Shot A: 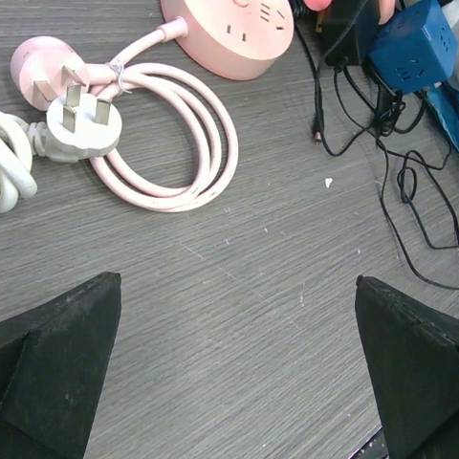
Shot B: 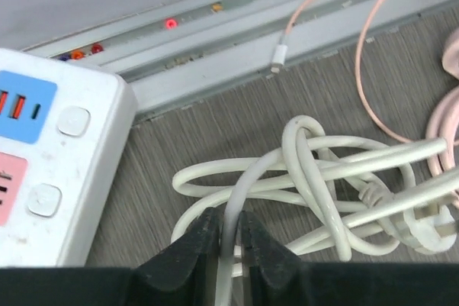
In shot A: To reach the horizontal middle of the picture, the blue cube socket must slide left.
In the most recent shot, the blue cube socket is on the left.
